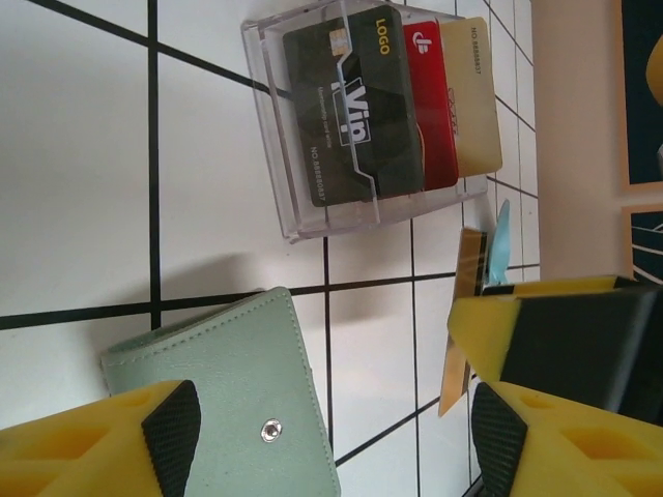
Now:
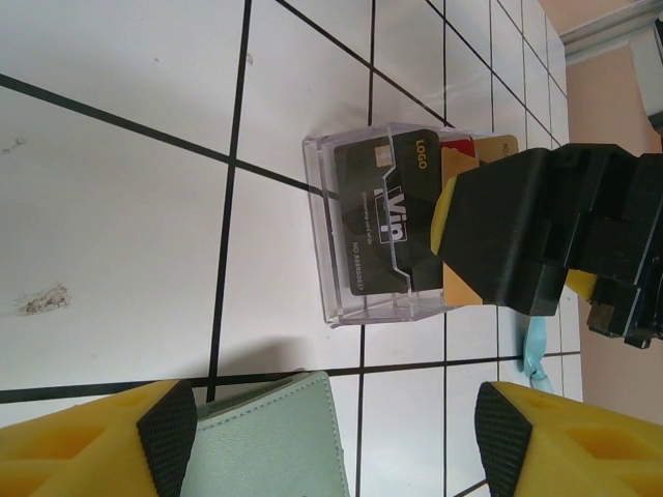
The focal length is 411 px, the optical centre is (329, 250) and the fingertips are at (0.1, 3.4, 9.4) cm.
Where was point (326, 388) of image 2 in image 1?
[288, 305]
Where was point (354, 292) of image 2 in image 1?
[316, 203]
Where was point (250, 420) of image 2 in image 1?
[202, 344]
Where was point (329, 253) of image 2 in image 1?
[283, 160]
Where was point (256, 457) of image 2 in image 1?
[213, 382]
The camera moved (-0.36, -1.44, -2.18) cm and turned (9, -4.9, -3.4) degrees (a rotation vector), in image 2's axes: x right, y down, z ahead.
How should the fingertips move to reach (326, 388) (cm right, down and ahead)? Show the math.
Same point in image 1: (288, 305)
Lens distortion: small, but the parallax is too slight for a reliable depth
Depth ≈ 18.8 cm
Right of the camera = (x - centre x) · depth / focal length = (326 - 329) · 18.8 / 411 = -0.1 cm
Down from the camera = (y - centre y) · depth / focal length = (388 - 250) · 18.8 / 411 = 6.3 cm
From the fingertips = (right, down, depth) - fingertips = (-0.1, 6.3, 18.8) - (0.1, 3.4, 9.4) = (-0.2, 2.9, 9.4) cm
Between the fingers? no
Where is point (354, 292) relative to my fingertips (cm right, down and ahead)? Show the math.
Same point in image 1: (316, 203)
Lens distortion: small
Corrected for the turn = (316, 203) rotated by (-9, 4.9, 3.4) degrees = (352, 268)
Disparity in y = 268 - 292 = -24 px
Pixels from centre = 268 - 250 = 18 px
Depth = (focal length · move down - pixels from centre · move ahead) / disparity = (411 · (-1.44) - 18 · (-2.18)) / (-24) = (-591.84 - (-39.24)) / (-24) = -552.6 / (-24) = 23.0 cm
Right of the camera = (x - centre x) · depth / focal length = (354 - 329) · 23.0 / 411 = 1.4 cm
Down from the camera = (y - centre y) · depth / focal length = (292 - 250) · 23.0 / 411 = 2.4 cm
From the fingertips = (right, down, depth) - fingertips = (1.4, 2.4, 23.0) - (0.1, 3.4, 9.4) = (1.3, -1.0, 13.6) cm
Between the fingers? no
